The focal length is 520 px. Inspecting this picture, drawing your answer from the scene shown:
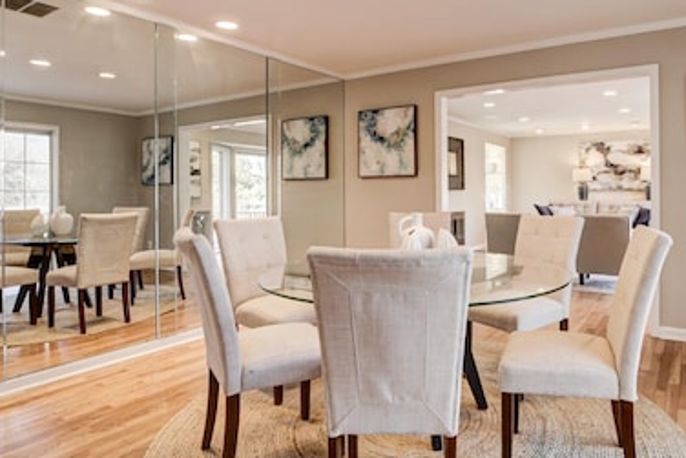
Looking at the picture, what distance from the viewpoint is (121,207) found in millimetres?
4019

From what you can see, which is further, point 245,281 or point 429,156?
point 429,156

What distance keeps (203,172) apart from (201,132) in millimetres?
333

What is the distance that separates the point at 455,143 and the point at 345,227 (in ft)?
13.9

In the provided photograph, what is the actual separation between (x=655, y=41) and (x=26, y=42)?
13.8 feet

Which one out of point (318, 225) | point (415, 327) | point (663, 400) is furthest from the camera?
point (318, 225)

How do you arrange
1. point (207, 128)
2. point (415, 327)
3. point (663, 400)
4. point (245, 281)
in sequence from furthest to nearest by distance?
point (207, 128), point (245, 281), point (663, 400), point (415, 327)

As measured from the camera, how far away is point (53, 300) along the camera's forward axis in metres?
3.95

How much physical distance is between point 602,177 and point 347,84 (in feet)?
23.0

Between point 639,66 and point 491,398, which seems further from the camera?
point 639,66

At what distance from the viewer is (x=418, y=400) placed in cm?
160

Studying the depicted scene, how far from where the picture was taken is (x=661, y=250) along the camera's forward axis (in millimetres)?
1697

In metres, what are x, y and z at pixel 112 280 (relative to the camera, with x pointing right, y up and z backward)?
(-1.61, -0.35, -4.06)

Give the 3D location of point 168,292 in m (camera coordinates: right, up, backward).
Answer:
(-1.28, -0.47, -4.24)

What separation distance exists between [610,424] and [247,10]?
3.31 metres

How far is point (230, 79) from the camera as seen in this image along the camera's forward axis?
4556 millimetres

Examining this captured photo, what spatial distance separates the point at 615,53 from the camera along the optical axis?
3.61 meters

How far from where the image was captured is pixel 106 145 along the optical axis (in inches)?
156

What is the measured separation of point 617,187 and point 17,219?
9.84 meters

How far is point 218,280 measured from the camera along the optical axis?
2.05 metres

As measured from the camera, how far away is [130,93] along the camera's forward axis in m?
3.99

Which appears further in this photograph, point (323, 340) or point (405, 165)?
point (405, 165)

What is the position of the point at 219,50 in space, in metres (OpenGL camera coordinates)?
(-0.98, 1.48, -4.35)
